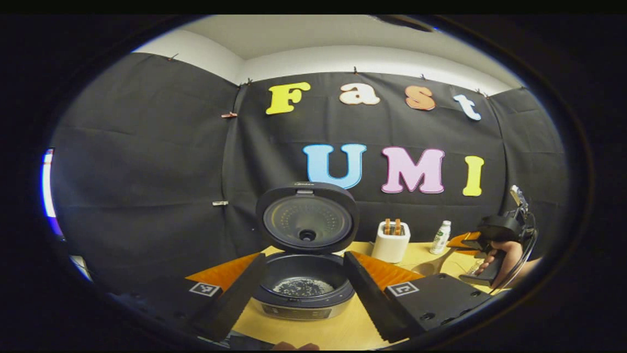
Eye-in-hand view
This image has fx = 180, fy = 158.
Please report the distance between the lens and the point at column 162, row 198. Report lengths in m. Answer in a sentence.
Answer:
The camera sees the point at column 162, row 198 at a depth of 0.652 metres.
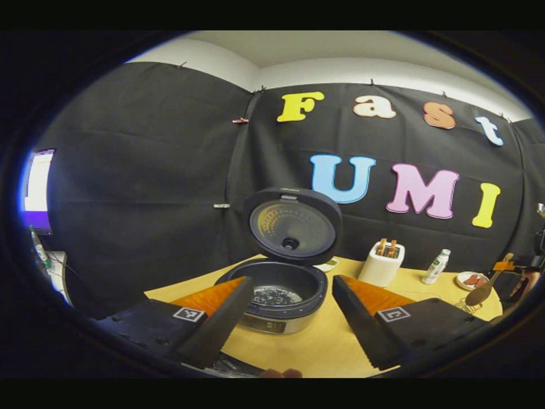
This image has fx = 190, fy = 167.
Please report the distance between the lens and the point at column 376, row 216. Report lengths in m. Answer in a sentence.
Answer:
The camera sees the point at column 376, row 216 at a depth of 0.784 metres.
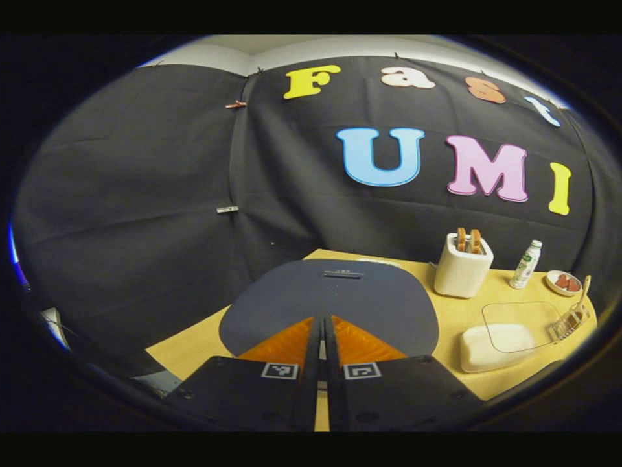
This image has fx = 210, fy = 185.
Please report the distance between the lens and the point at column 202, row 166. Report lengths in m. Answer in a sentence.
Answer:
The camera sees the point at column 202, row 166 at a depth of 0.808 metres.
